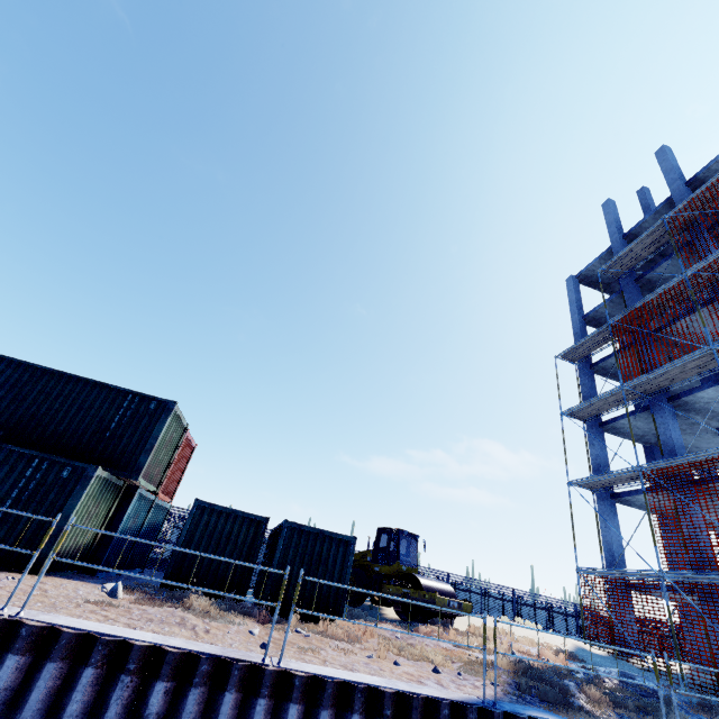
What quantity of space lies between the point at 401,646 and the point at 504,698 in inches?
101

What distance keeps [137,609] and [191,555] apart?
343 cm

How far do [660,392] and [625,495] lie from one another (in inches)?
215

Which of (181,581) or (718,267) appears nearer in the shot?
(181,581)

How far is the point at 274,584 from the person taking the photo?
34.9 ft

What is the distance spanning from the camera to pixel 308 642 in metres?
8.13

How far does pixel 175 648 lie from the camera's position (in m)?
5.69

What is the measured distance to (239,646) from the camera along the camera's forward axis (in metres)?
6.75

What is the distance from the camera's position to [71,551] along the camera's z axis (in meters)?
9.39

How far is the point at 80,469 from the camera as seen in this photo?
9.24m

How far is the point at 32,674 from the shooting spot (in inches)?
198

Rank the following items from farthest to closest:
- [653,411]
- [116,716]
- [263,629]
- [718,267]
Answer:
[653,411] → [718,267] → [263,629] → [116,716]

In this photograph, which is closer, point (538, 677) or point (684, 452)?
point (538, 677)

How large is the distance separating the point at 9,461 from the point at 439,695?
11.0m

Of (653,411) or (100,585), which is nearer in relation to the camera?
(100,585)

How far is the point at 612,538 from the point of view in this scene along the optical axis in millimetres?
17766

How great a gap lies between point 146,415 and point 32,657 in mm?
7205

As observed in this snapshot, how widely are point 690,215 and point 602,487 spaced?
14.3m

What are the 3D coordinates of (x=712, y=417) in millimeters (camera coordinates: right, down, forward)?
(17430, 2854, 17734)

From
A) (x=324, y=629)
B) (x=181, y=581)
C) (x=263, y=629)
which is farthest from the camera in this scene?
(x=181, y=581)

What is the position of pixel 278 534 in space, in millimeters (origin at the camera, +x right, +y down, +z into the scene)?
(-2813, 6032, 12414)

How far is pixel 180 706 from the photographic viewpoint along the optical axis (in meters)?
5.23

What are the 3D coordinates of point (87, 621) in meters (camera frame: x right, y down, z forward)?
(-4.50, 4.34, 5.94)
